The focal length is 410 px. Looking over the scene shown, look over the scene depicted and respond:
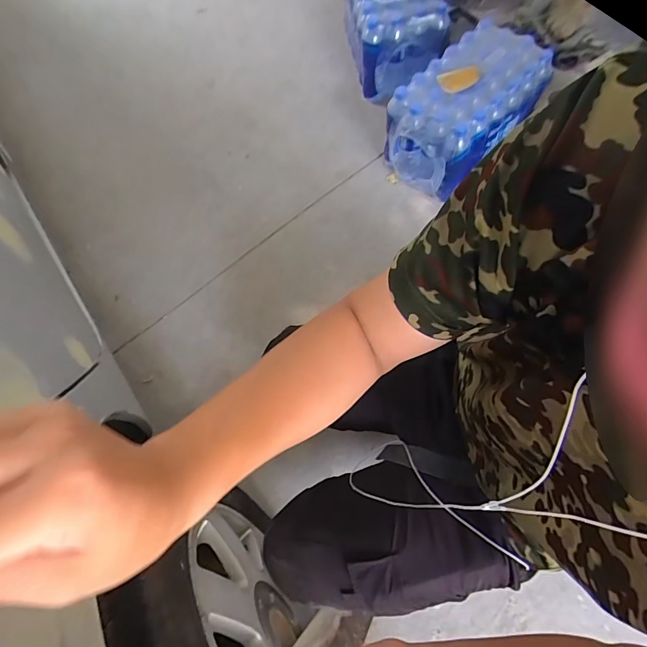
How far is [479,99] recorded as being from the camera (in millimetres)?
1044

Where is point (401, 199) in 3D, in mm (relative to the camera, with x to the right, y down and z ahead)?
(228, -365, 1190)

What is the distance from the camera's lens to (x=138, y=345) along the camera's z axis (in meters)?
1.048

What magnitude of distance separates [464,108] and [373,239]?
1.308 feet

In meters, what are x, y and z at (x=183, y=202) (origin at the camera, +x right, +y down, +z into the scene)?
(-0.449, -0.387, 1.297)

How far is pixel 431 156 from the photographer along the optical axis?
3.491ft

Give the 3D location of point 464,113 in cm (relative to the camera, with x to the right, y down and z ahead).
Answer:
(36.1, -53.9, 103.8)

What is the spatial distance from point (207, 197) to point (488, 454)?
3.687ft

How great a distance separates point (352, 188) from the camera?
1.200 m

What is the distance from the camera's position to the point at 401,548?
54.6 centimetres

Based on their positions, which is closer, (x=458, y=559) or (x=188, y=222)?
(x=458, y=559)

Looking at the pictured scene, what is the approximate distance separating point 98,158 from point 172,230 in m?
0.296

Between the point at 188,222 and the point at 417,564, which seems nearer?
the point at 417,564

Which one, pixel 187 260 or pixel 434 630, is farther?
pixel 187 260

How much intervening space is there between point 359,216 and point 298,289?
0.292 meters

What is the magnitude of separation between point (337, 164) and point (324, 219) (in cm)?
18.6

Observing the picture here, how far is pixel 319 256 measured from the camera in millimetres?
1124

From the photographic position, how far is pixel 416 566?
537mm

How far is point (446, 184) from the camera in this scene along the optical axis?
1098mm

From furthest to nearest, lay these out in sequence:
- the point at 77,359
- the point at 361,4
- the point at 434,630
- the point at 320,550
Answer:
the point at 361,4, the point at 434,630, the point at 320,550, the point at 77,359

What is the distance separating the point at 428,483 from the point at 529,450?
260 millimetres

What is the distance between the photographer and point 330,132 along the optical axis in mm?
1275

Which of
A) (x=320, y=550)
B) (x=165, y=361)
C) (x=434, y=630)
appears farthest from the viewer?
(x=165, y=361)
